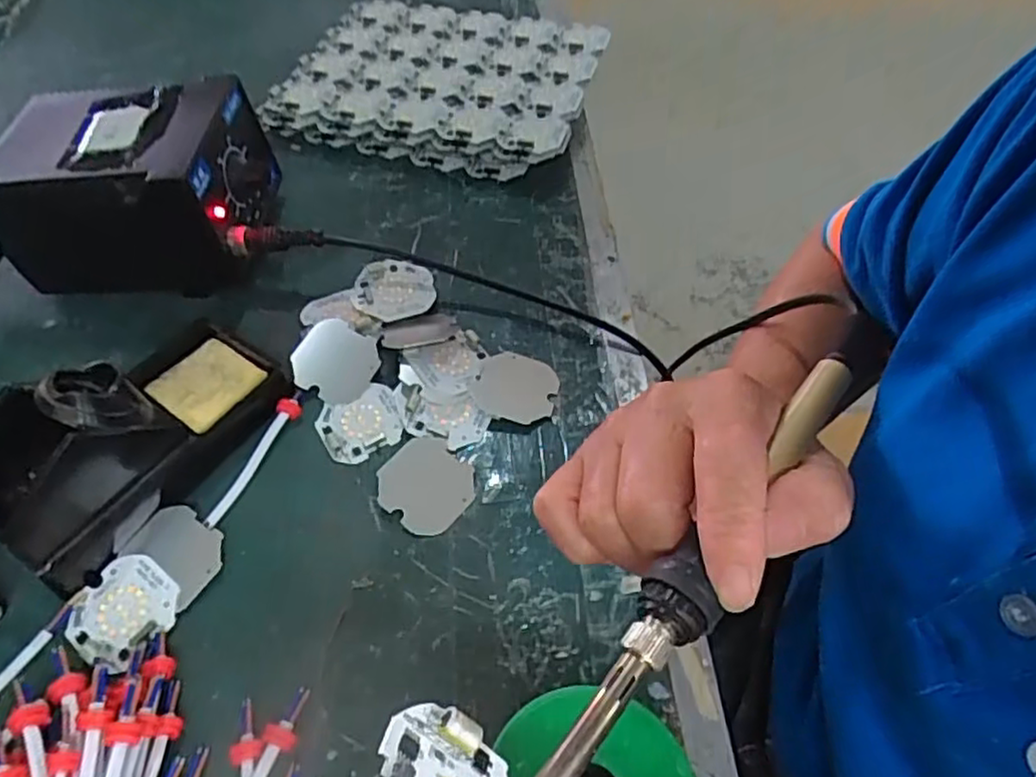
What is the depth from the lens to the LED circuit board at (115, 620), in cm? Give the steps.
Edges: (165, 571), (79, 656)
Actual span parallel to the image plane: about 5.7 cm
Span in pixels = sqrt((165 - 79)^2 + (656 - 571)^2) = 121 px
Focal length: about 690 px
Depth = focal length * actual span / span in pixels = 690 * 5.7 / 121 = 32.5 cm
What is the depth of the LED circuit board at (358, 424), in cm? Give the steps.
Edges: (321, 441), (397, 408)
Actual span parallel to the image plane: about 4.7 cm
Span in pixels = sqrt((397 - 321)^2 + (441 - 408)^2) = 83 px
Depth = focal length * actual span / span in pixels = 690 * 4.7 / 83 = 39.1 cm
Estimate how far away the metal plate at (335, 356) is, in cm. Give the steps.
Edges: (296, 346), (369, 387)
Actual span parallel to the image plane: about 4.9 cm
Span in pixels = sqrt((369 - 296)^2 + (387 - 346)^2) = 84 px
Depth = focal length * actual span / span in pixels = 690 * 4.9 / 84 = 40.3 cm
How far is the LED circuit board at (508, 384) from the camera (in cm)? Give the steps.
Edges: (470, 383), (554, 406)
Actual span parallel to the image plane: about 5.1 cm
Span in pixels = sqrt((554 - 470)^2 + (406 - 383)^2) = 87 px
Depth = focal length * actual span / span in pixels = 690 * 5.1 / 87 = 40.4 cm
